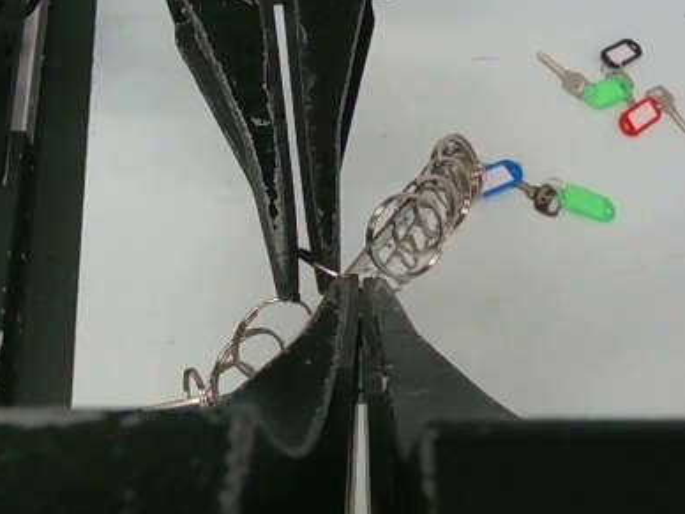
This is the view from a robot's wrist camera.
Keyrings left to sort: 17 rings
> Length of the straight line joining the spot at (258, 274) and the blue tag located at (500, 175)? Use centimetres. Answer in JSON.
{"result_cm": 19.7}
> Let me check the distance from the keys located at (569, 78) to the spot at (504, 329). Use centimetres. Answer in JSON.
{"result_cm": 23.8}
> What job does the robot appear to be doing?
Handling metal keyrings
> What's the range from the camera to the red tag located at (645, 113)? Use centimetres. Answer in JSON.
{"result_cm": 56.5}
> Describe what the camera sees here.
Dark, worn gripper jaws reach over a pale surface, close to a bunch of silver metal rings. To the right lie several keys with colourful plastic tags. A dark strip runs along the left edge.
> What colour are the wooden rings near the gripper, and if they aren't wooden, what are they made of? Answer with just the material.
Metal
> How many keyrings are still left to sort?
17 rings
